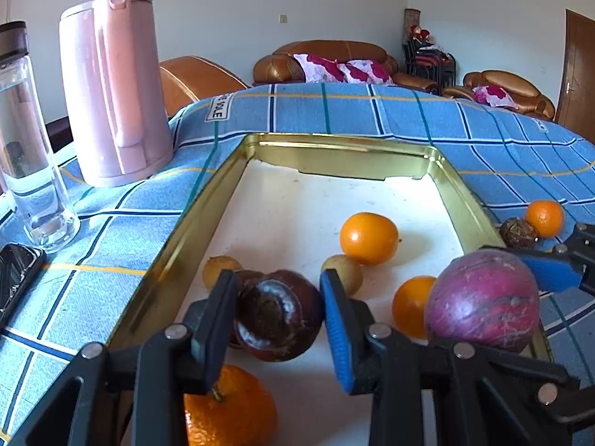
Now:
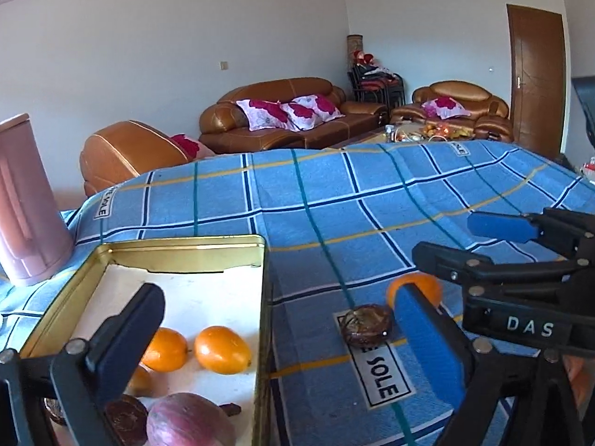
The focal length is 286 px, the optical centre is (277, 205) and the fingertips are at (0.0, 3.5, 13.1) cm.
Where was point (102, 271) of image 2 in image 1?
[244, 166]
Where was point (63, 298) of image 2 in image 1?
[214, 185]
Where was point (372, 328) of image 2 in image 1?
[529, 233]
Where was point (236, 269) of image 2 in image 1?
[397, 179]
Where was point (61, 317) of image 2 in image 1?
[210, 206]
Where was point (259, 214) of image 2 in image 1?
[392, 138]
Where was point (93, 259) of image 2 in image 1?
[240, 149]
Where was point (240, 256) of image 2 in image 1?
[409, 164]
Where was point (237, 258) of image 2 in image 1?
[404, 166]
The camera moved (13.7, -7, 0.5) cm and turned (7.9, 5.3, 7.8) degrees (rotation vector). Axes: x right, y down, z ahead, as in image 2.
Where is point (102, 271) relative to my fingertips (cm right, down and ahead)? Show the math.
Same point in image 1: (244, 166)
Lens distortion: too large to triangulate
Estimated depth: about 27.4 cm
Right of the camera: about -19.9 cm
Down from the camera: about 7.5 cm
From the fingertips = (right, down, depth) - fingertips = (-19.9, 7.5, 27.4) - (0.0, 3.5, 13.1) = (-19.9, 4.0, 14.3) cm
Between the fingers? no
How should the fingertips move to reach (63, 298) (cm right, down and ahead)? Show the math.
Same point in image 1: (214, 185)
Lens distortion: too large to triangulate
Estimated depth: about 20.4 cm
Right of the camera: about -20.4 cm
Down from the camera: about 8.9 cm
From the fingertips = (right, down, depth) - fingertips = (-20.4, 8.9, 20.4) - (0.0, 3.5, 13.1) = (-20.4, 5.4, 7.3) cm
Between the fingers? no
